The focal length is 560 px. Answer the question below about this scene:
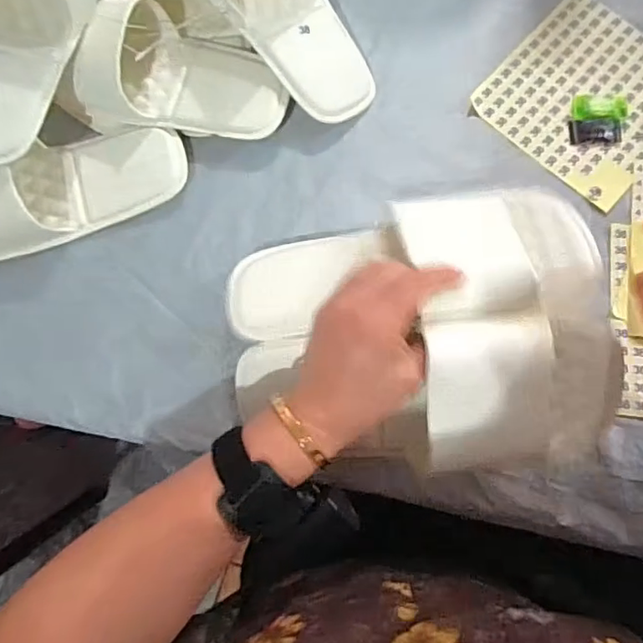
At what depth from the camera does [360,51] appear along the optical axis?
0.495 metres

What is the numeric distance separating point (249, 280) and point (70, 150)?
0.212 metres

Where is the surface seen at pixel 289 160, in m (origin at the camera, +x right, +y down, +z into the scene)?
(-0.026, -0.141, 0.482)

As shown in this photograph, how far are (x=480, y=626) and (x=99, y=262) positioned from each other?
393mm

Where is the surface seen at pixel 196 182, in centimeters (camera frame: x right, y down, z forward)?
(-10.6, -12.2, 48.8)

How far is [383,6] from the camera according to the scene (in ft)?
1.653

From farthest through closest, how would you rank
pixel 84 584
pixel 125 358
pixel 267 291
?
pixel 125 358 → pixel 267 291 → pixel 84 584

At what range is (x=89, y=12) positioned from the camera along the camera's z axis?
46.2cm

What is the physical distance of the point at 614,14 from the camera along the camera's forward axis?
1.559 ft

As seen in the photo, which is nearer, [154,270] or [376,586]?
[376,586]

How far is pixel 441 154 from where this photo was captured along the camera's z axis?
467mm

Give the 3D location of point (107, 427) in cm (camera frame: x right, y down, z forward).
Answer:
(-16.9, 8.3, 47.7)

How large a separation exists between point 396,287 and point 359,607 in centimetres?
19.4

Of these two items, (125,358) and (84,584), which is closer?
(84,584)

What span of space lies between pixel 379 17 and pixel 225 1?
14.7 centimetres

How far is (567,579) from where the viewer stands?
43.9 centimetres

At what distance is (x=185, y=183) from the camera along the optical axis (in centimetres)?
48.8

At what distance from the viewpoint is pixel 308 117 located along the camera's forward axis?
1.571ft

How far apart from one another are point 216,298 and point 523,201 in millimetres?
259

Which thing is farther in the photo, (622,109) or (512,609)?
(622,109)

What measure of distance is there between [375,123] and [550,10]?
20.3cm

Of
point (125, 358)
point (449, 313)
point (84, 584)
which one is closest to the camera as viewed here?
point (84, 584)

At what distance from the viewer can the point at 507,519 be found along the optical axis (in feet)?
1.388
